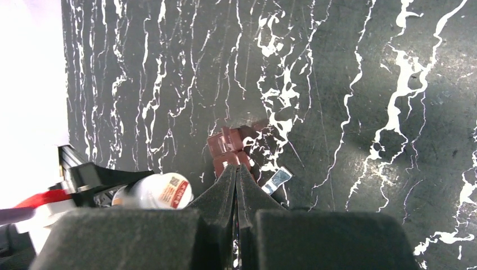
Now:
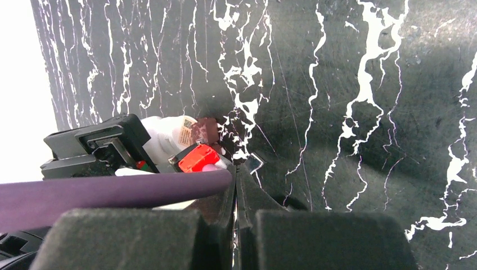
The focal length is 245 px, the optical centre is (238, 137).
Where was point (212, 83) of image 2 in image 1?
[248, 101]
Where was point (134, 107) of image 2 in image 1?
[161, 115]
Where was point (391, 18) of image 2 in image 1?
[420, 66]
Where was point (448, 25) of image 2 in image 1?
[467, 76]
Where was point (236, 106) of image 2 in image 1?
[270, 123]
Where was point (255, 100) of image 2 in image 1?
[289, 120]
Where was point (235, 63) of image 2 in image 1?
[274, 86]
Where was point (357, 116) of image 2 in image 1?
[384, 141]
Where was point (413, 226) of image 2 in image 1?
[427, 239]
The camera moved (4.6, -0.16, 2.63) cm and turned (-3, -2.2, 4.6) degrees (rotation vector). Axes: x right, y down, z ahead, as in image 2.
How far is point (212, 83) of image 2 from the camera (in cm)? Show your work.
Same point in image 1: (248, 101)
Lens distortion: small
Without the rotation = (248, 101) rotated by (3, 2.2, -4.6) degrees = (254, 87)
Shift in x = 254 - 212 = 42 px
Pixels from centre = 254 - 238 = 16 px
Depth = (focal length * move right - pixels from centre * move ahead) / shift = (245 * 4.6 - 16 * 2.63) / 42 = (1127 - 42.08) / 42 = 1084.92 / 42 = 25.8 cm
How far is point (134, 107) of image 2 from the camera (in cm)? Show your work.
Same point in image 1: (161, 115)
Lens distortion: small
Without the rotation = (161, 115) rotated by (3, 2.2, -4.6) degrees = (169, 108)
Shift in x = 169 - 134 = 35 px
Pixels from centre = 169 - 238 = -69 px
Depth = (focal length * move right - pixels from centre * move ahead) / shift = (245 * 4.6 - (-69) * 2.63) / 35 = (1127 - (-181.47)) / 35 = 1308.47 / 35 = 37.4 cm
